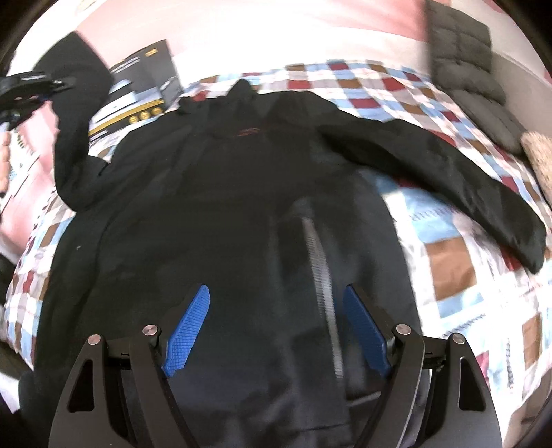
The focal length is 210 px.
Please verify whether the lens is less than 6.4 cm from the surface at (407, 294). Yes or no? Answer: No.
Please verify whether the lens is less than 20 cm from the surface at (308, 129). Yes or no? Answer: No.
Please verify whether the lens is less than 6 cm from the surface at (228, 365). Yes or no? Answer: No.
